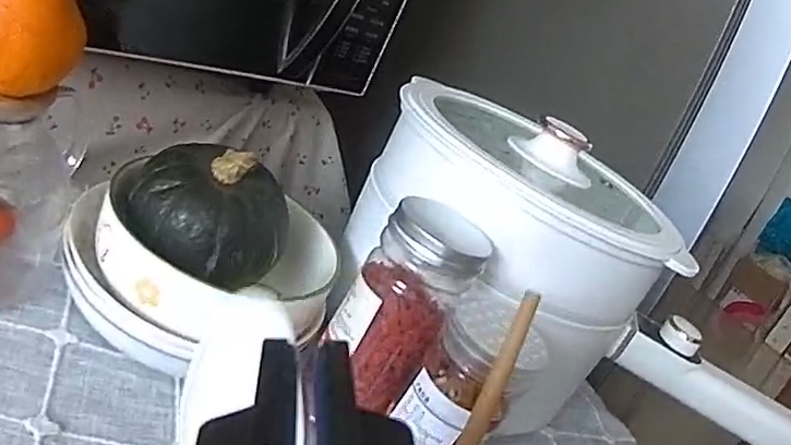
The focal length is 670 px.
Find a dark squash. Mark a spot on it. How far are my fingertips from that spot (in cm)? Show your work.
Where the fingertips would meet: at (306, 366), depth ≈ 13.1 cm
Dark squash: at (201, 207), depth ≈ 36.6 cm
Forward = object depth - fingertip depth = 36.6 - 13.1 = 23.5 cm
Right of the fingertips ≈ -5.8 cm
Down from the fingertips ≈ -2.6 cm
Straight-line distance = sqrt(forward^2 + right^2 + down^2) = sqrt(23.5^2 + (-5.8)^2 + (-2.6)^2) = 24.3 cm
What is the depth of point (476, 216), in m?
0.375
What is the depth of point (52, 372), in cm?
33.1
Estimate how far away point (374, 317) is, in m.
0.350
